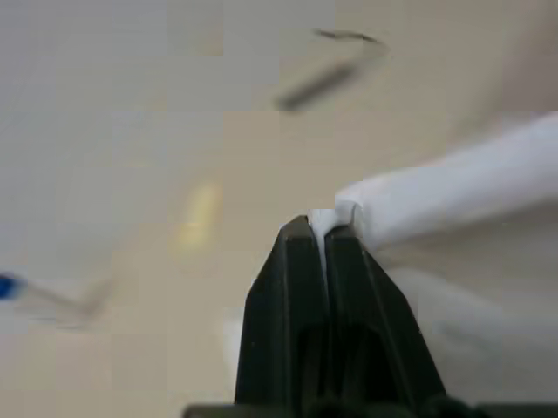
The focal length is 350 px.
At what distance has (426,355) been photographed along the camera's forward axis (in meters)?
0.061

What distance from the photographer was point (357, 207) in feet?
0.286

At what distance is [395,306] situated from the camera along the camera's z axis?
0.064 meters

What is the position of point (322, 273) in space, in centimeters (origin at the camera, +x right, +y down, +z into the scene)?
(0.9, 1.3, 6.9)

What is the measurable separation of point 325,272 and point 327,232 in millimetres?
13

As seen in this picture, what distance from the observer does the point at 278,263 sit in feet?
0.238

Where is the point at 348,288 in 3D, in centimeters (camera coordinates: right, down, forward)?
(1.4, 1.5, 6.5)

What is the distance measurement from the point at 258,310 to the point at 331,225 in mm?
30

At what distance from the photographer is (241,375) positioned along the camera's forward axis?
5.9 centimetres

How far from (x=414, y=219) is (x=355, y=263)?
27 mm

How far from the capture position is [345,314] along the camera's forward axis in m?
0.062

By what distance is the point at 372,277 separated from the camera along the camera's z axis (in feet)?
0.221

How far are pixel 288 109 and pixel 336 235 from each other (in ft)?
1.447

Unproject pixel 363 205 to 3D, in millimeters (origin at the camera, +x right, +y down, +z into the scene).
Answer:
(23, -2, 89)

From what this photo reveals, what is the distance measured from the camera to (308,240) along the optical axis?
7.6cm

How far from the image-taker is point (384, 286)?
66 millimetres
